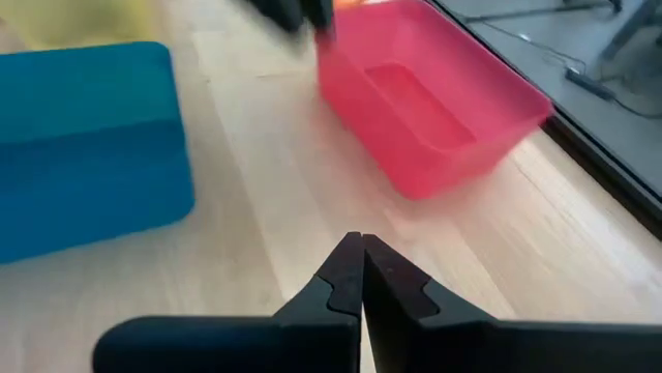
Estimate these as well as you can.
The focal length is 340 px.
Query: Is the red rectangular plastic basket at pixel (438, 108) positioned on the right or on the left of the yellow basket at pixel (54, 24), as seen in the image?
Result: right
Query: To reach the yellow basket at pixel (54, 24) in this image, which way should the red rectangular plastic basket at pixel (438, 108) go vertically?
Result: up
